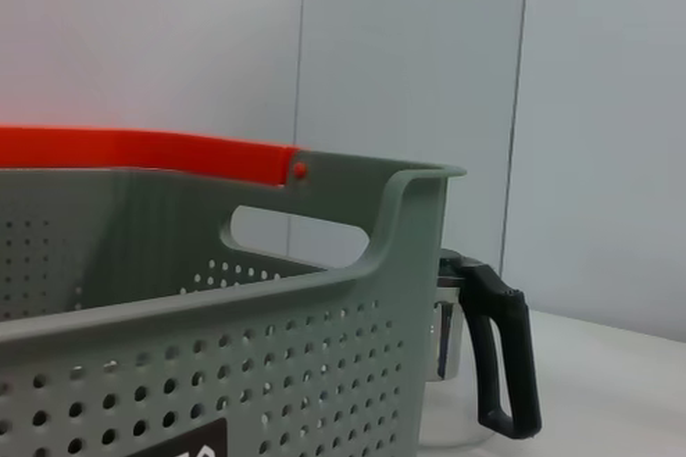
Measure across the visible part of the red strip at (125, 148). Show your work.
Actual size ≈ 2.2 cm
Opposite edges: (124, 167), (126, 131)
Size in the image = sqrt((126 - 124)^2 + (167 - 131)^2) = 36 px
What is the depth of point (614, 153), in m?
0.918
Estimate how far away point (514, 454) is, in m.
0.557
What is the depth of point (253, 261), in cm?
48.8
